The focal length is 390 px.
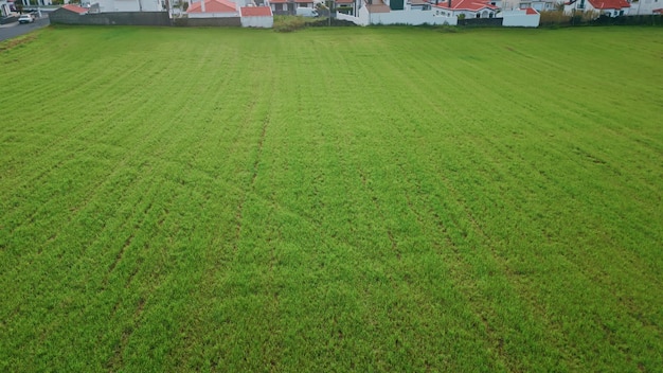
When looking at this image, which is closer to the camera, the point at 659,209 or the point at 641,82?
the point at 659,209

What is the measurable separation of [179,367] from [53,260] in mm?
3368

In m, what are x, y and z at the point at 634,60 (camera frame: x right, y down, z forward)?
(18.66, -7.72, 23.97)

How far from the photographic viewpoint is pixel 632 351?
16.6 ft

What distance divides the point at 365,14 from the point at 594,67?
885 inches

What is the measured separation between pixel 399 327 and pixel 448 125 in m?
8.79

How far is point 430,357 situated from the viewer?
16.4 ft

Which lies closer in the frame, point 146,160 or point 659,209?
point 659,209

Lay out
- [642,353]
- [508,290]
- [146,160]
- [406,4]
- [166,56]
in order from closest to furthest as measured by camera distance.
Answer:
[642,353] → [508,290] → [146,160] → [166,56] → [406,4]

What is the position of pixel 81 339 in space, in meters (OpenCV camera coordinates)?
(-3.29, 2.01, 5.11)

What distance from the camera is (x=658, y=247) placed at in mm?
6984

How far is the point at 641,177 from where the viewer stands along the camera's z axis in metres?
9.50

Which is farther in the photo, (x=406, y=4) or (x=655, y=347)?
(x=406, y=4)

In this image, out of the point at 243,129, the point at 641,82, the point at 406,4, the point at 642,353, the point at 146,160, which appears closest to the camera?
the point at 642,353

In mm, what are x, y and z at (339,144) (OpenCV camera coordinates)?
(228, -1201, 11188)

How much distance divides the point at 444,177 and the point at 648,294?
4442 millimetres

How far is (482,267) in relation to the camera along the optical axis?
6.48 meters

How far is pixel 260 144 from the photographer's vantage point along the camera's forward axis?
11148 millimetres

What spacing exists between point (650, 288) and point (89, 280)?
8.74 m

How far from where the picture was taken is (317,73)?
19828mm

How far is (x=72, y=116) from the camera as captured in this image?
12.9 m

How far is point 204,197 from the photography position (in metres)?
8.45

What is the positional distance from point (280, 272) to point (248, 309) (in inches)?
34.4
